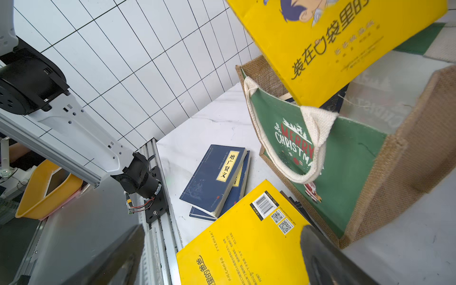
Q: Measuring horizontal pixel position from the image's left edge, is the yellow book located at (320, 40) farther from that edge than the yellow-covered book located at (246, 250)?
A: Yes.
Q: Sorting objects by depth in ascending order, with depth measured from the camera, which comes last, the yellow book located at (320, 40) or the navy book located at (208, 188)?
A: The navy book.
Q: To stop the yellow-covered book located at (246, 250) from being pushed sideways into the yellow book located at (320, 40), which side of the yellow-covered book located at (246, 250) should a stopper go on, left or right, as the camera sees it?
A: Right.
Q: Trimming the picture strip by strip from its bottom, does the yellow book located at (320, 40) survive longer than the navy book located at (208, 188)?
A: Yes.
